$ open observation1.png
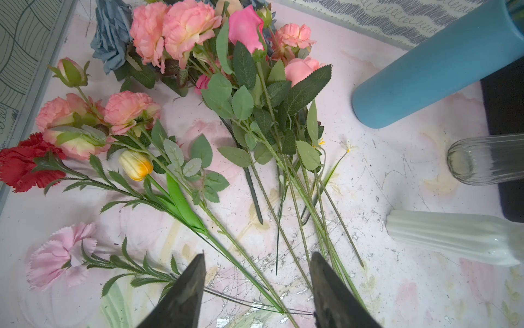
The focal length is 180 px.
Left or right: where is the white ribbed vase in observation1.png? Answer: Right.
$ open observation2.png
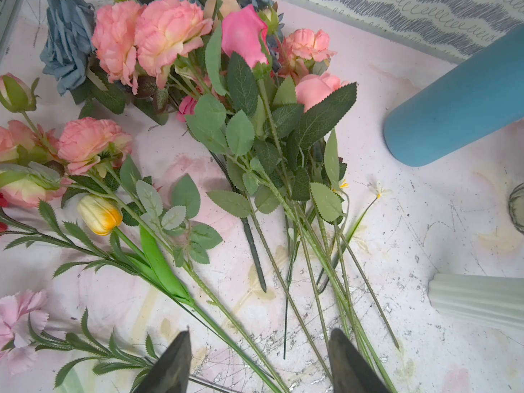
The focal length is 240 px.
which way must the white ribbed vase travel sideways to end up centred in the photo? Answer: Left.
